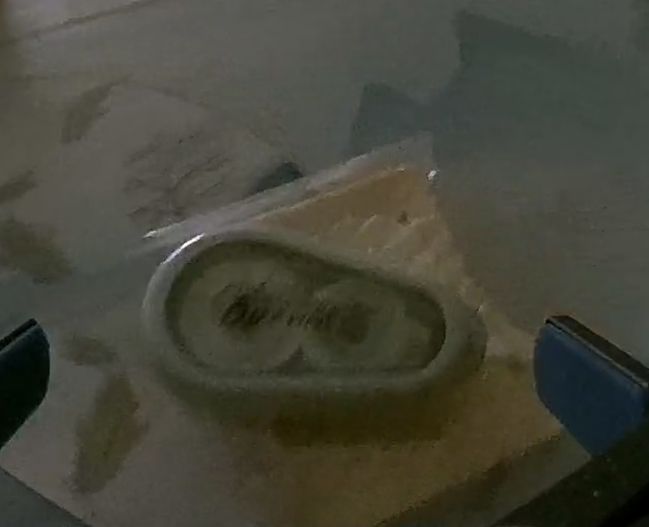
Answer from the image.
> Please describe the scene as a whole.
A pale, rounded oval case rests on a clear plastic packet with tan contents, in dim lighting. The surface beneath is greyish with darker, leaf-like patches. Two dark blue gripper jaws are visible at the left and right edges.
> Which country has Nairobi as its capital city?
Kenya
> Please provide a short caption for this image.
Oval case between gripper jaws in dim light
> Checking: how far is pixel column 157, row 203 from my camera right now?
Around 259 mm
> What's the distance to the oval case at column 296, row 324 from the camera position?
Around 189 mm
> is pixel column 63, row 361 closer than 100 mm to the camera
No
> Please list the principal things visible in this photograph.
Oval case, clear plastic packet, patterned surface, gripper jaws
